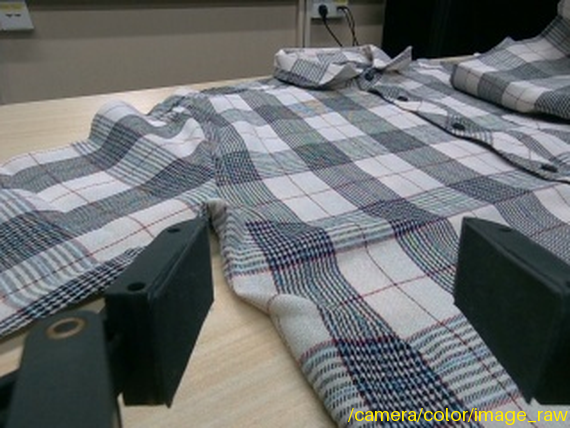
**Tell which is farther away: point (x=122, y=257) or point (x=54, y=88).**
point (x=54, y=88)

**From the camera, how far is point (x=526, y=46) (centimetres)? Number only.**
48.6

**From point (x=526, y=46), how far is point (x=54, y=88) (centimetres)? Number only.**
147.5

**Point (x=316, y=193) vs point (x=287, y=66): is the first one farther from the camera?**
no

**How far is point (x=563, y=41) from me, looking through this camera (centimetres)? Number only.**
45.7

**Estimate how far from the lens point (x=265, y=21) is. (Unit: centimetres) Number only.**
157.6

